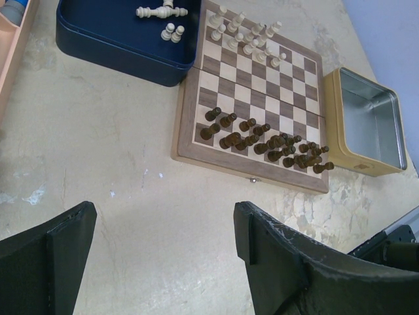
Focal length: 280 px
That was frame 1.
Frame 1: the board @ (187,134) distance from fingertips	256mm
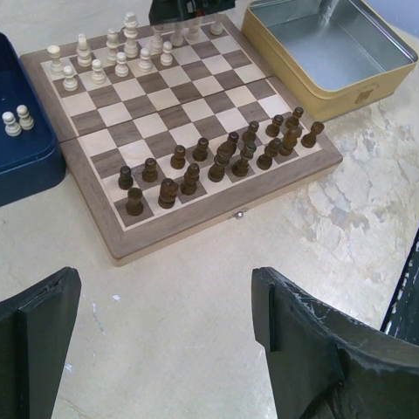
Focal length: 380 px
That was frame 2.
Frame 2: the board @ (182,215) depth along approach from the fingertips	170mm
